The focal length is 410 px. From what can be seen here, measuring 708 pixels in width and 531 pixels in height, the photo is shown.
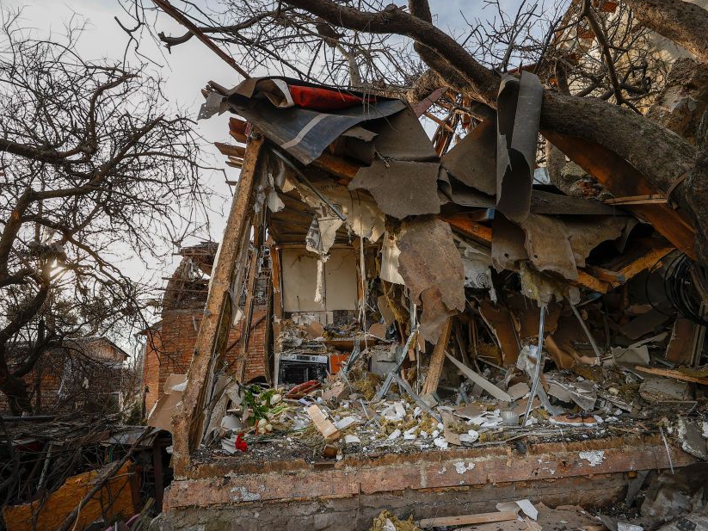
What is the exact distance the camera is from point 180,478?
119 inches

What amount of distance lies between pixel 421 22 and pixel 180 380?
4104 mm

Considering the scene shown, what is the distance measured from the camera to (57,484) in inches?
233

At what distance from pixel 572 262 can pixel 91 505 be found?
24.1ft

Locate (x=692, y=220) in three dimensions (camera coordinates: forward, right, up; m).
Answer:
(2.82, 2.43, 0.32)

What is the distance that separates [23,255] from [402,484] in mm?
7129

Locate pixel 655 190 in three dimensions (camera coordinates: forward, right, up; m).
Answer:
(3.60, 2.75, 0.68)

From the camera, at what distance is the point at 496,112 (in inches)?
149

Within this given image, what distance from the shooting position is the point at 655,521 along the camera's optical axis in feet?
9.12

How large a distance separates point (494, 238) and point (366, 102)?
1.80 m

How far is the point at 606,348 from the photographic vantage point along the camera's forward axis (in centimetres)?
468

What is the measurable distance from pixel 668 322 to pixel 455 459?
3294 mm

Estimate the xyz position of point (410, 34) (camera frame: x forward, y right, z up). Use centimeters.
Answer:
(344, 48, 192)

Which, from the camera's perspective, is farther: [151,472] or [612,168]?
[151,472]

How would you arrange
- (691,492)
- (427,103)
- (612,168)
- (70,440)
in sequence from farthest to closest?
(70,440)
(427,103)
(612,168)
(691,492)

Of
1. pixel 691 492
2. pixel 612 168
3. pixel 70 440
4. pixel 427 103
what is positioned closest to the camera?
pixel 691 492

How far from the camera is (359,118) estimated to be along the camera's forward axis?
3.93 m

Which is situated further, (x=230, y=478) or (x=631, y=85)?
(x=631, y=85)

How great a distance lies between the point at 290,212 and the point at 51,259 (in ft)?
13.6

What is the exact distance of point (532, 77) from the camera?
3.56 m

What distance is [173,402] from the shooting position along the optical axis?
13.2ft

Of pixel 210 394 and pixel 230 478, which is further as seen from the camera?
pixel 210 394

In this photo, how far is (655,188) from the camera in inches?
142
